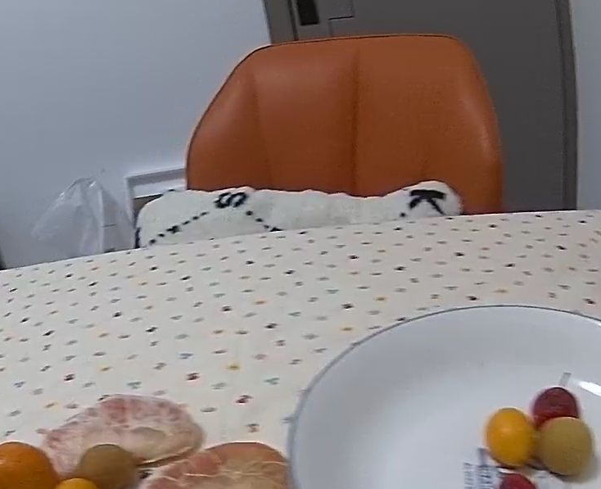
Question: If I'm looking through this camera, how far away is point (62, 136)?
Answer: Estimated at 175.2 centimetres.

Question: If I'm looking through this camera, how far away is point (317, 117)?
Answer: Estimated at 89.7 centimetres.

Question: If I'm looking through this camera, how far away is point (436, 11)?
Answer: Estimated at 161.9 centimetres.

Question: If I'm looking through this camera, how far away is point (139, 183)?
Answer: Estimated at 178.3 centimetres.

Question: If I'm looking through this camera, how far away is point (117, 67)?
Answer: Estimated at 168.6 centimetres.

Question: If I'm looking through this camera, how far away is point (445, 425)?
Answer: Estimated at 28.8 centimetres.

